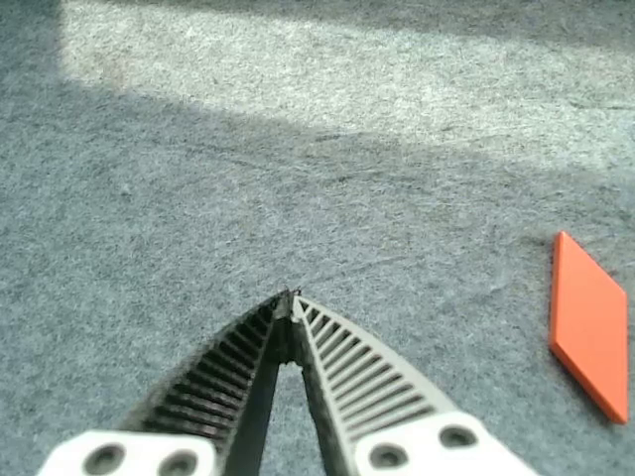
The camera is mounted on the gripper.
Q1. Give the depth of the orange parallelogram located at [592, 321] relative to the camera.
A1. 0.169m

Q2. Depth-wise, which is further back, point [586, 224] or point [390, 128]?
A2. point [390, 128]

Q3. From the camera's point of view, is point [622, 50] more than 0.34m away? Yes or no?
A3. no

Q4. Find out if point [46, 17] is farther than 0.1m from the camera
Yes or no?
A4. yes

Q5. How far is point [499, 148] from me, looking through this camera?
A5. 0.214m

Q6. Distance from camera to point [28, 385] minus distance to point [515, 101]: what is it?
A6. -0.036m

